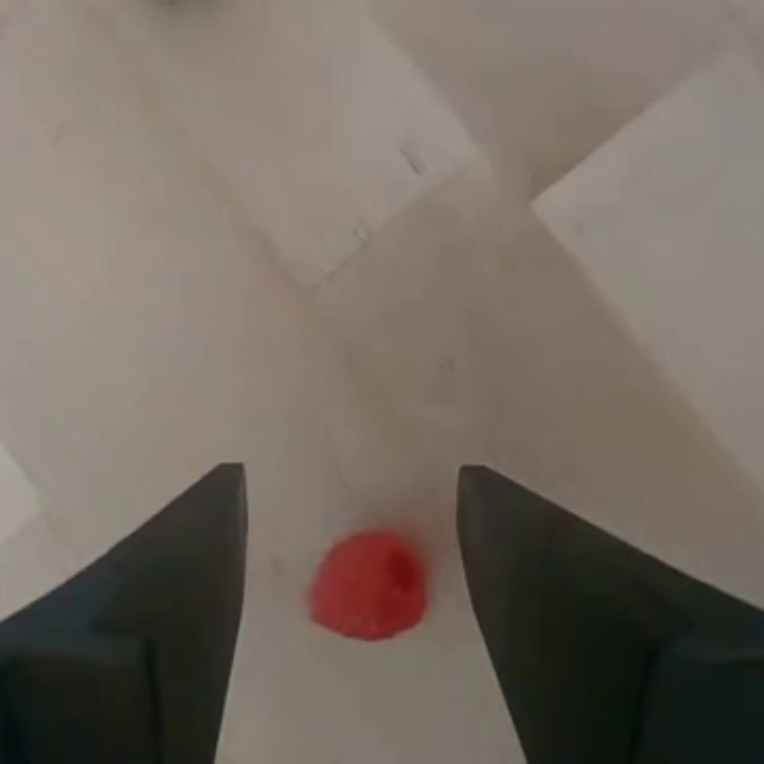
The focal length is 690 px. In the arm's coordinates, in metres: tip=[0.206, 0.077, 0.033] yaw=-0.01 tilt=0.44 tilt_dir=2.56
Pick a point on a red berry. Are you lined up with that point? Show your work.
Red berry: at (368, 588)
Going straight down, the gripper lands at: (411, 454)
Gap right in the picture ≈ -0.007 m
Gap up in the picture ≈ -0.026 m
Picture right, in the arm's axes = (cos(yaw), sin(yaw)) = (cos(-0.01), sin(-0.01)) = (1.000, -0.010)
Picture up, in the arm's axes = (-sin(yaw), cos(yaw)) = (0.010, 1.000)
Move = gap right × picture right + gap up × picture up = -0.007 × (1.000, -0.010) + (-0.026) × (0.010, 1.000) = (-0.007, -0.026) m
Target = tip + move = (0.206, 0.077) + (-0.007, -0.026) = (0.199, 0.051) m
Length of the move = √((-0.007)² + (-0.026)²) = 0.027 m
Lined up (within 0.02 m)? 0.027 ≥ 0.02, so no
